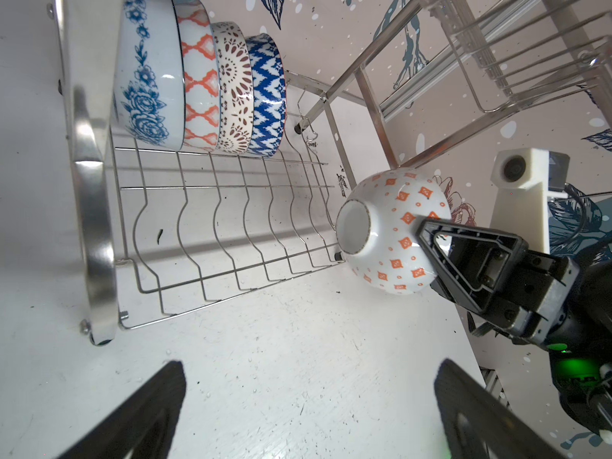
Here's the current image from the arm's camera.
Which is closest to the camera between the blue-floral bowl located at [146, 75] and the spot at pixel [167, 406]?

Should be the spot at pixel [167, 406].

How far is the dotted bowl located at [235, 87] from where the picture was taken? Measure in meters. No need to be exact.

Looks like 0.21m.

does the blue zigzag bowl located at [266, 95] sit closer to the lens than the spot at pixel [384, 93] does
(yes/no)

Yes.

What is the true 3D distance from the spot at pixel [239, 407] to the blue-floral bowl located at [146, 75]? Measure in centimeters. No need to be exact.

Somewhere around 28cm.

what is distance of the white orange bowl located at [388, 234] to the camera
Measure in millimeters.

I'd say 208mm.

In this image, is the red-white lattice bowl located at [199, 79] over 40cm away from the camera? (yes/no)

No.

